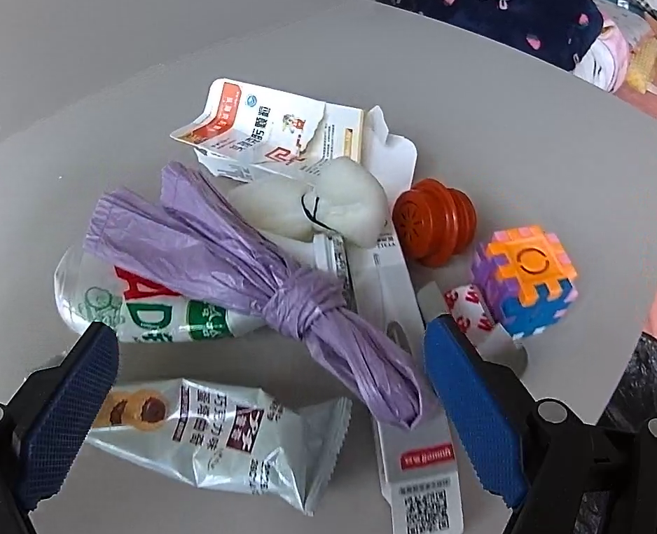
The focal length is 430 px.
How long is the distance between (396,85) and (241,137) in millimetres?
167

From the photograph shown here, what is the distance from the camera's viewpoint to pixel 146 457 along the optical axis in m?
0.156

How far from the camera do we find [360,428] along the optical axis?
0.580 feet

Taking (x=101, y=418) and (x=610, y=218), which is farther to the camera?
(x=610, y=218)

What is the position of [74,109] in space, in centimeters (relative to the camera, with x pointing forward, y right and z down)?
(35.2, -25.1, -15.3)

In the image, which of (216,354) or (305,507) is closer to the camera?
(305,507)

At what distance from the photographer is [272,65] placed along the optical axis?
38.7 cm

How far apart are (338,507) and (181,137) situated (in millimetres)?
233

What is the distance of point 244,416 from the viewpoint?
162 millimetres

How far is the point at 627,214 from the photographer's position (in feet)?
0.823

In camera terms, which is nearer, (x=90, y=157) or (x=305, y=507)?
(x=305, y=507)

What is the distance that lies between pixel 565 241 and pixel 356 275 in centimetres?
14.3

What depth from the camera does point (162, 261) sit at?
170mm

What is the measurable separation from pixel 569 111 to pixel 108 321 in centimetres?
39.2

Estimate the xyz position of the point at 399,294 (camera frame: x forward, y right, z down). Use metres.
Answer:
(0.189, 0.032, 0.013)

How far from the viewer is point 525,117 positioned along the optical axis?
0.322 metres

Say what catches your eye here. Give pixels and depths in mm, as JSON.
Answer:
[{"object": "orange-red knob", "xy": [438, 219], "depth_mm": 201}, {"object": "long white box", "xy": [416, 446], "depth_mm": 146}, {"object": "knotted purple bag", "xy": [247, 278], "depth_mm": 164}, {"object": "silver biscuit wrapper", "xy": [220, 439], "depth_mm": 159}, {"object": "white soft toy", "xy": [338, 200], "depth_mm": 190}, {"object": "torn white carton", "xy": [269, 130], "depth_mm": 266}]

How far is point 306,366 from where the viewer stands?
0.195 m
